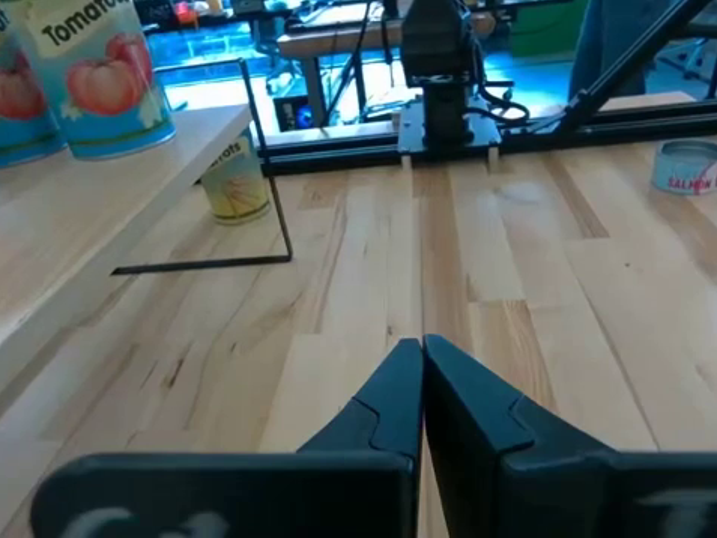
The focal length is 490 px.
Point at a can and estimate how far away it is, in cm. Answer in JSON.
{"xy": [78, 32], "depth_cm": 26.3}
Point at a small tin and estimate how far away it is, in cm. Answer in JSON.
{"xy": [690, 160], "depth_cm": 46.6}
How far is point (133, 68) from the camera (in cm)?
28.6
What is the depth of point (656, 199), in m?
0.472
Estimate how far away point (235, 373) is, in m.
0.342
